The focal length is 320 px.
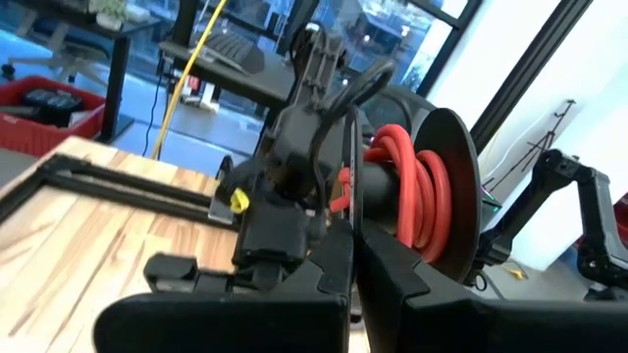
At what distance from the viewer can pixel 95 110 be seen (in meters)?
1.934

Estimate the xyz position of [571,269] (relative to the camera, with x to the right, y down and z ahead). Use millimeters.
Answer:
(2887, 1016, 3561)

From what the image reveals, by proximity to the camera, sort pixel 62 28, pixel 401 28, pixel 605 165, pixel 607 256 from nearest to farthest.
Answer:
pixel 607 256 < pixel 62 28 < pixel 605 165 < pixel 401 28

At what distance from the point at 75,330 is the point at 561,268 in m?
4.410

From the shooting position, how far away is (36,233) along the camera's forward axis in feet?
1.544

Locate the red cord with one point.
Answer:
(401, 197)

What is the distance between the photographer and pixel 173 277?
233 millimetres

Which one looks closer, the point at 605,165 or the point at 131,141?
the point at 131,141

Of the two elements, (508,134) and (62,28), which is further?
(508,134)

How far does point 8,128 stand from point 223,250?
1788mm

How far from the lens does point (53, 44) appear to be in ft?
7.121

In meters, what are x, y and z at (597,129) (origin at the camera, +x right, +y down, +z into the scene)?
(2.521, -0.448, 2.826)

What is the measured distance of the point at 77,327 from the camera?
39.3cm

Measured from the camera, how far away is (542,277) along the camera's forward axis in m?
3.087

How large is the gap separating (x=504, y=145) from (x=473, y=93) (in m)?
0.835

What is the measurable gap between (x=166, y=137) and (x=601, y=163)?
3622 mm

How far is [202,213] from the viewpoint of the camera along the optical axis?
2.105 feet

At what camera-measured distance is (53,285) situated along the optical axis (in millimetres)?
421
